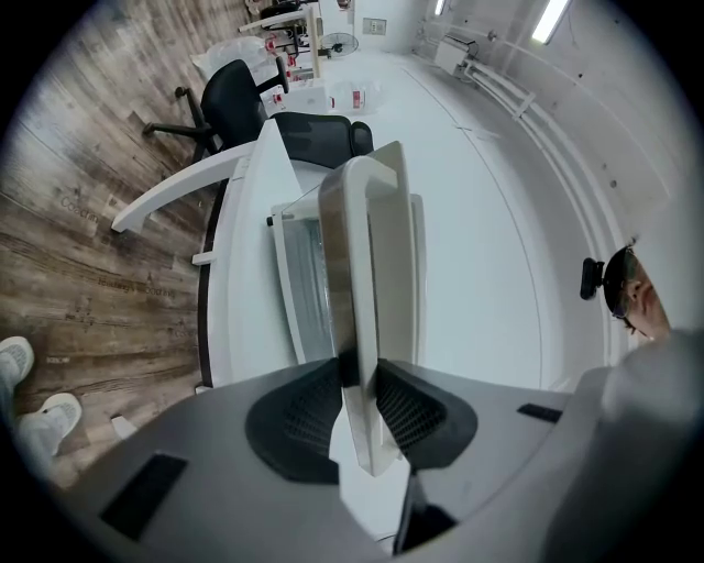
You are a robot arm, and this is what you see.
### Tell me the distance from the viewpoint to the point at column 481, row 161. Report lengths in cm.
104.0 centimeters

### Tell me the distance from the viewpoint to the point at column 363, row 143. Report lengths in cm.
90.7 centimeters

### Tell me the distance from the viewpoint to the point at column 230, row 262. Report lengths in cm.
18.6 centimeters

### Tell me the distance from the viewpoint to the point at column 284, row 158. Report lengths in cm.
35.5 centimeters

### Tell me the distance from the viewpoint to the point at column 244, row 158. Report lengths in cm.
25.9 centimeters

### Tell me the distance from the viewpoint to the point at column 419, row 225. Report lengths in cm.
25.1 centimeters

